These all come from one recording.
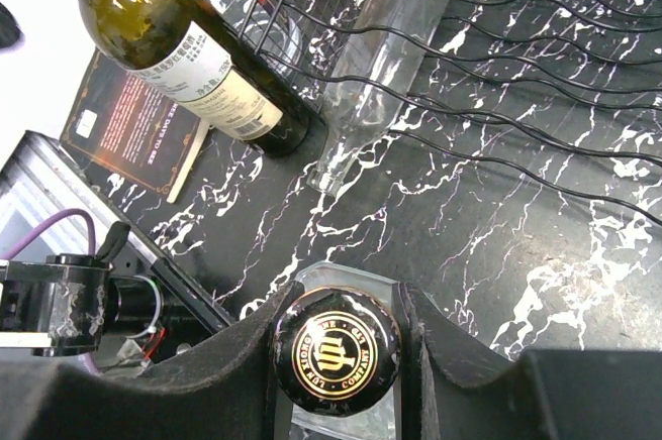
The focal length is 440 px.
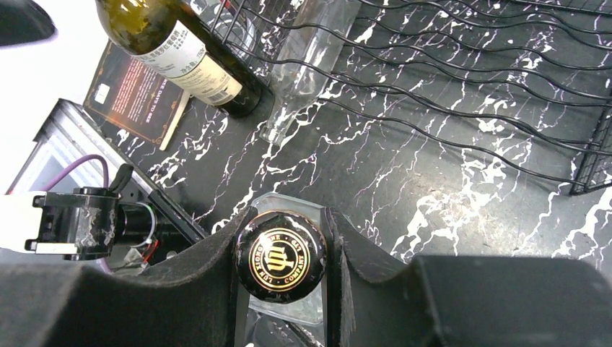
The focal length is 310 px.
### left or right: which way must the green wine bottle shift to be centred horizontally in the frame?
right

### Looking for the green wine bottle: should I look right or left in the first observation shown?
left

